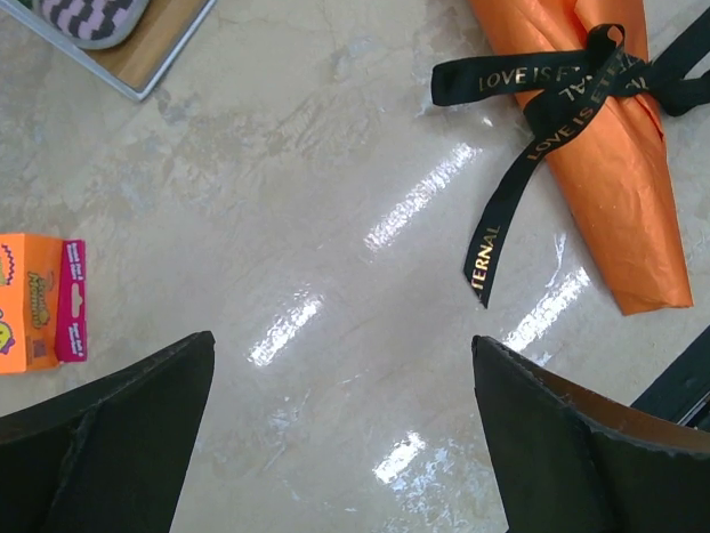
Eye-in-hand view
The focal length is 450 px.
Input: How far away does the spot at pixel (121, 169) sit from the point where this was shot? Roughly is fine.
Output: 37 centimeters
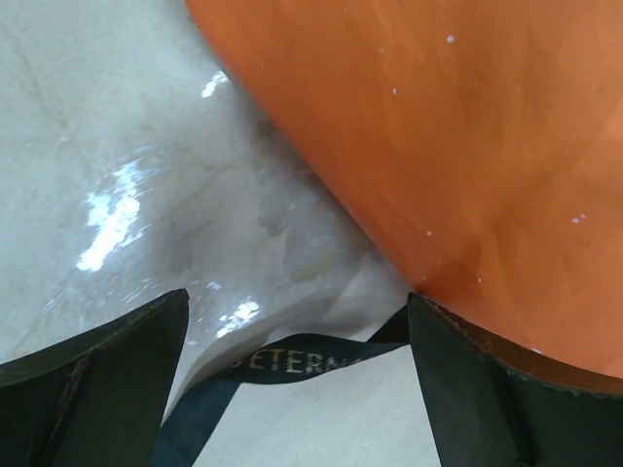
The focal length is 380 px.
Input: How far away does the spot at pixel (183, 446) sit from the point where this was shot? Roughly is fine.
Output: 19 centimeters
